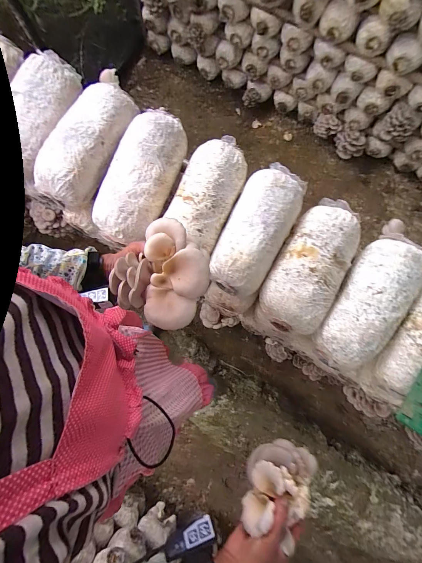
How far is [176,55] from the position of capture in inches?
61.34

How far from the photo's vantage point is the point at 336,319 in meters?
0.618

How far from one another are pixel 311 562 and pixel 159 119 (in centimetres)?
191.2

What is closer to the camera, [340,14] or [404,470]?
[340,14]

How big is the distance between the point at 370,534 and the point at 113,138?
6.003ft

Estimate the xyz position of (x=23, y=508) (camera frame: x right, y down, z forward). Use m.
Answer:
(-0.119, 0.144, 0.169)

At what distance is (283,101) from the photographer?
1.569 m

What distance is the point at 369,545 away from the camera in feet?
3.968

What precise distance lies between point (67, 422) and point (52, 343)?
0.071m

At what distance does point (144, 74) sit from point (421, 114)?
1.490 metres

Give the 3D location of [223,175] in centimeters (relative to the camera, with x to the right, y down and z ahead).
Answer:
(2.8, -24.8, 62.4)

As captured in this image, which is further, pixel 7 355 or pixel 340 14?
pixel 340 14

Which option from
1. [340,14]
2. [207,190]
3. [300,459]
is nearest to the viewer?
[300,459]

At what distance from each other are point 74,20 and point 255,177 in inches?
65.71

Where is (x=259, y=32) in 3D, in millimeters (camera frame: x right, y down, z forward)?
(228, -1178, 1259)

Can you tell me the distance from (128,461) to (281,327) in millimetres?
415

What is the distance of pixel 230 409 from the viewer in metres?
1.241

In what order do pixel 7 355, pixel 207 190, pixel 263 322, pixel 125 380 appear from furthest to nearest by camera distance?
pixel 263 322 > pixel 207 190 > pixel 125 380 > pixel 7 355

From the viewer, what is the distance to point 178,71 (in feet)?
5.256

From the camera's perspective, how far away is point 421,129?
51.38 inches

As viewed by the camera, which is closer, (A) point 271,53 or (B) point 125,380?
(B) point 125,380

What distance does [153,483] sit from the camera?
1.331 metres

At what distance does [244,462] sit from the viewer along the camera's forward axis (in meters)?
1.284
